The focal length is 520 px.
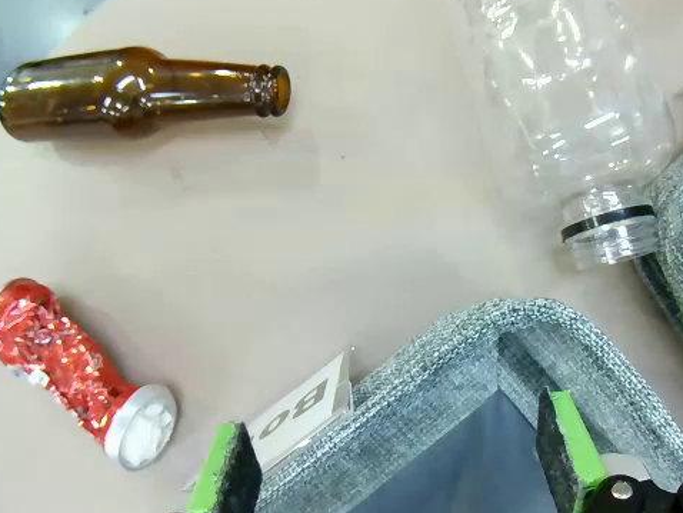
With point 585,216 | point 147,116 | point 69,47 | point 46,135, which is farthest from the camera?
point 69,47

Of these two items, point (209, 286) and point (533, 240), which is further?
point (209, 286)

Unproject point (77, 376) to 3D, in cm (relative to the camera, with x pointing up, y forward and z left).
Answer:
(-6.1, 24.5, 14.0)

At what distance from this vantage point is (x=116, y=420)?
23.2 cm

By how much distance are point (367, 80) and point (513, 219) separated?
0.353 ft

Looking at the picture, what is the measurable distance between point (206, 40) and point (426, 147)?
15.6cm

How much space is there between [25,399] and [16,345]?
6.7 cm

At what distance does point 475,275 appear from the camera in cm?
24.4

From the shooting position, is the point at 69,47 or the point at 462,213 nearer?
the point at 462,213

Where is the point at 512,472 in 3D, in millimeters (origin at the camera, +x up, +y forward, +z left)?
(-102, 221, -80)

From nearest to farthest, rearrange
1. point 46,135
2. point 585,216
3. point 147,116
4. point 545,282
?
point 585,216, point 545,282, point 147,116, point 46,135

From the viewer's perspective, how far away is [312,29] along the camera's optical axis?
283 mm

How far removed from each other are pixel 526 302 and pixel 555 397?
0.048 metres

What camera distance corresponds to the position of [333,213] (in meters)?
0.263

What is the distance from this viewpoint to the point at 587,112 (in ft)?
0.610

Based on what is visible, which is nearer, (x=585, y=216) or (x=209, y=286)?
(x=585, y=216)

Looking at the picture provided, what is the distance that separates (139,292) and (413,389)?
0.178 metres

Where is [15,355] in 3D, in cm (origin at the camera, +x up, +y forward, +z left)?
(-5.3, 24.9, 18.5)

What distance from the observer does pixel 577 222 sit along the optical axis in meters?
0.193

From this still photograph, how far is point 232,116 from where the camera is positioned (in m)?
0.261

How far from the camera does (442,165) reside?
10.04 inches

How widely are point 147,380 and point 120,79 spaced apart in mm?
166

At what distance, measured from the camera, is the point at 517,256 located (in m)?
0.241
